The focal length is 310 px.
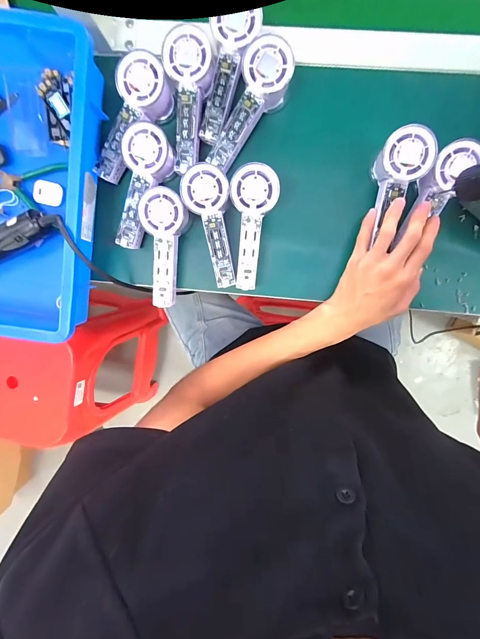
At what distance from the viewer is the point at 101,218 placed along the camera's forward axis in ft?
1.419

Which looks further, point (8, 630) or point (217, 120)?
point (217, 120)

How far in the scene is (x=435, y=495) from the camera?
211mm

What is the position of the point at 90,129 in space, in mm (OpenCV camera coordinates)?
(-184, -235, 377)

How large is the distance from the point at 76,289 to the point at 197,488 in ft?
0.943

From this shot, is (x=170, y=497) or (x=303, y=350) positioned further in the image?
(x=303, y=350)

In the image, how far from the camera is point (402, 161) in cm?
34.7

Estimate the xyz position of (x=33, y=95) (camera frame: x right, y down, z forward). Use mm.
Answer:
(-270, -294, 399)

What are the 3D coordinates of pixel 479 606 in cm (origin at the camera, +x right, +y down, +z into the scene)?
(12.2, 14.6, 15.5)

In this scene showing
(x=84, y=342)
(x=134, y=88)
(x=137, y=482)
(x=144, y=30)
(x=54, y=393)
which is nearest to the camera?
(x=137, y=482)

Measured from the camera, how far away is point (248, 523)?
0.619 feet

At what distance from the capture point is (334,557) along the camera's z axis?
0.536ft

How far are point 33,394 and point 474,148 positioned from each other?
3.120 ft

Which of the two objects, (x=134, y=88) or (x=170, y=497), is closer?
(x=170, y=497)

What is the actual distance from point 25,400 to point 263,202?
0.760 m

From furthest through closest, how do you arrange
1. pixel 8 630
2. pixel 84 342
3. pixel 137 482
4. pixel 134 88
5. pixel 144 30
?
pixel 84 342 > pixel 144 30 > pixel 134 88 > pixel 137 482 > pixel 8 630

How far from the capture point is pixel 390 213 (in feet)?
1.197

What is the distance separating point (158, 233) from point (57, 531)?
30.9cm

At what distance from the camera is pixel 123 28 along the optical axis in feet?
1.321

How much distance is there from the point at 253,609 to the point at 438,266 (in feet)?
1.405

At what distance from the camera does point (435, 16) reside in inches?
21.31

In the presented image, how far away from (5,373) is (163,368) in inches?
21.70

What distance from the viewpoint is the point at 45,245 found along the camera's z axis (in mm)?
445
